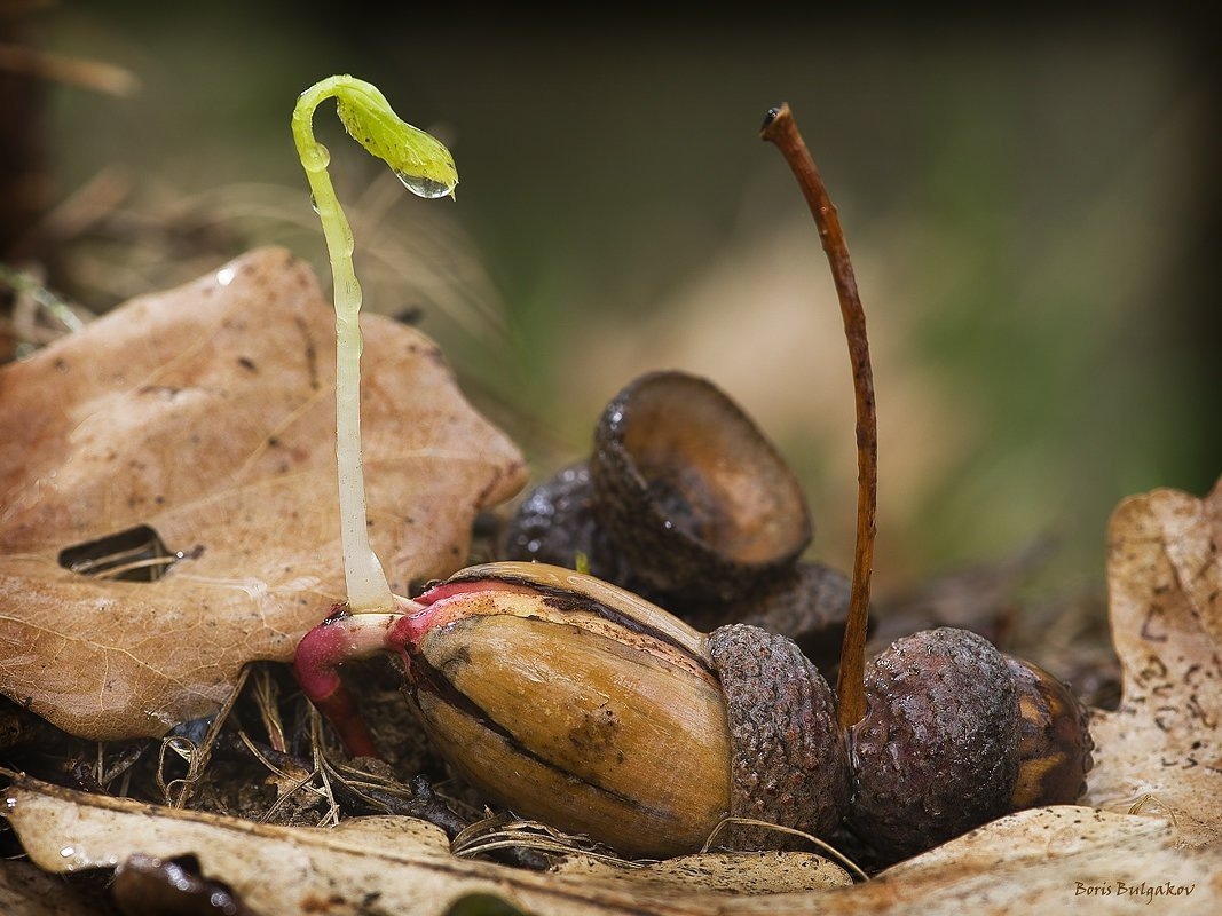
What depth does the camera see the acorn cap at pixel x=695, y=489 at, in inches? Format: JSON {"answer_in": 5.0}
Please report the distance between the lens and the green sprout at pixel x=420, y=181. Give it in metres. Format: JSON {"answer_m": 0.100}
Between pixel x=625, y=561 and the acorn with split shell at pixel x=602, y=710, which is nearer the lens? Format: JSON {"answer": "acorn with split shell at pixel x=602, y=710"}
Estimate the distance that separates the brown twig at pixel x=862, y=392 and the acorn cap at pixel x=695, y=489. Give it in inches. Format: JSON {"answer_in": 1.2}
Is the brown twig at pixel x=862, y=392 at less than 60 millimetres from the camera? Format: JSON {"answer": false}
